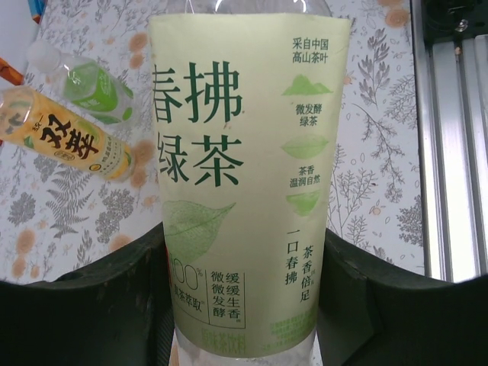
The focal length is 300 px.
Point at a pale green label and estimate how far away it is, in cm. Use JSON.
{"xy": [248, 175], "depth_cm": 7.7}
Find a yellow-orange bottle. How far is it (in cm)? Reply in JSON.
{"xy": [67, 133], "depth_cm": 33.8}
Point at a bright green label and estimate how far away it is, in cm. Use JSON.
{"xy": [95, 88], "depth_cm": 38.9}
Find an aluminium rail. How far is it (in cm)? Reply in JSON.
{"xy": [450, 137], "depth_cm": 32.5}
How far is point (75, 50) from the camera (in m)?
0.58
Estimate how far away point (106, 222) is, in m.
0.44
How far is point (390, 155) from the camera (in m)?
0.34
